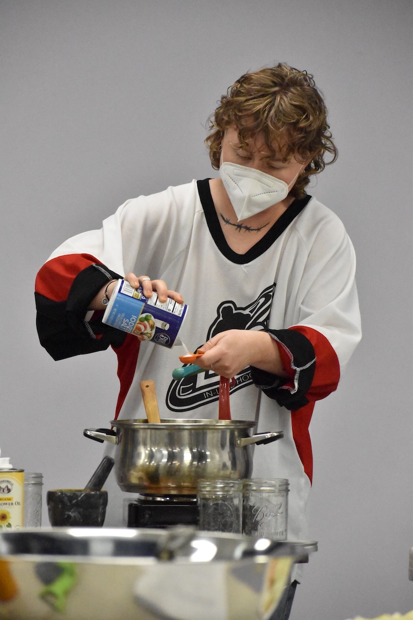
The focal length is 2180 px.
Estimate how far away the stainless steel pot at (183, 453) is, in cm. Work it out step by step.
Edge pixels: (83, 434), (283, 436)
Real size parallel to the image plane ≈ 32.5 cm
Apparent size = √((283 − 83)² + (436 − 434)²) = 200 px
Depth = focal length × real size / apparent size = 2180 × 32.5 / 200 = 354.2 cm
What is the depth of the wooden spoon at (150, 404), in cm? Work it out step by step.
Edge pixels: (147, 380), (153, 423)
Real size parallel to the image plane ≈ 7.3 cm
Apparent size = √((153 − 147)² + (423 − 380)²) = 43 px
Depth = focal length × real size / apparent size = 2180 × 7.3 / 43 = 370.1 cm
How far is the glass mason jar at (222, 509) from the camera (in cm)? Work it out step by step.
Edge pixels: (219, 479), (219, 531)
Real size parallel to the image plane ≈ 8.2 cm
Apparent size = 531 − 479 = 52 px
Depth = focal length × real size / apparent size = 2180 × 8.2 / 52 = 343.8 cm
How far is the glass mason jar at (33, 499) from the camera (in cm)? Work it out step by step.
Edge pixels: (33, 472), (32, 527)
Real size parallel to the image plane ≈ 8.9 cm
Apparent size = √((33 − 32)² + (527 − 472)²) = 55 px
Depth = focal length × real size / apparent size = 2180 × 8.9 / 55 = 352.8 cm
